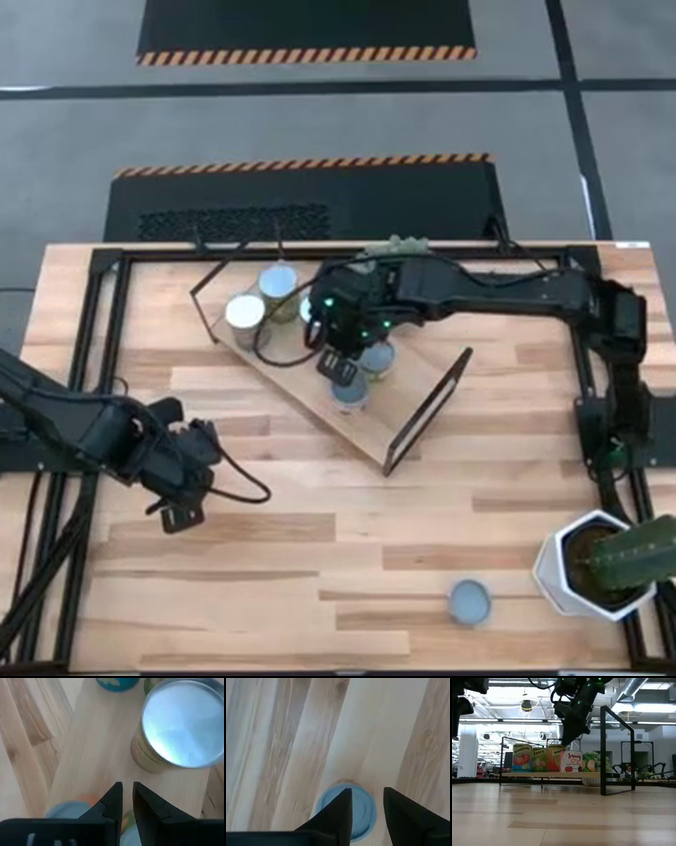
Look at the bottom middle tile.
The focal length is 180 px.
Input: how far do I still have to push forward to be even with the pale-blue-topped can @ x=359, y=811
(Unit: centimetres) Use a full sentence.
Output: Measured along the approach axis, the fingertips are short of the pale-blue-topped can @ x=359, y=811 by 7.3 cm.
